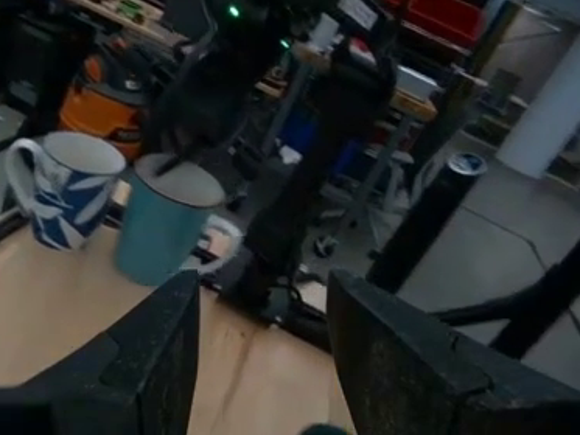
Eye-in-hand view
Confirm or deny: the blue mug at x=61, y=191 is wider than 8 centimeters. yep
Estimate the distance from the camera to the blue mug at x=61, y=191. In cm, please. approx. 48.7 centimeters
